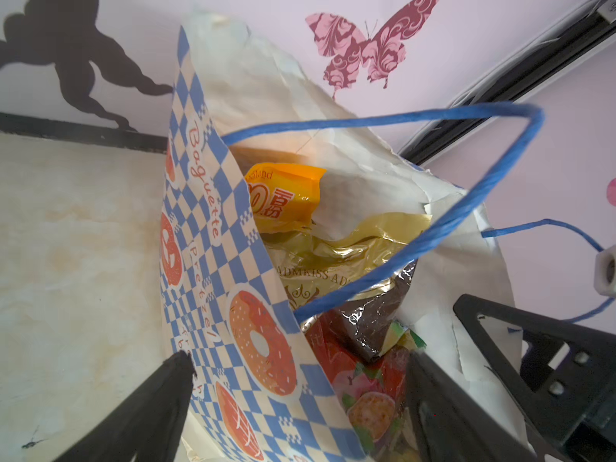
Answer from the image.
Prompt: When laying out callouts, which side of the red fruit-print packet located at column 362, row 384, right or left, is nearer the gripper?
Response: left

Prompt: With y measured downward from the top of the image, whose center has the lower y number, the red fruit-print packet located at column 362, row 384 or the orange packet located at column 282, row 195?
Response: the orange packet

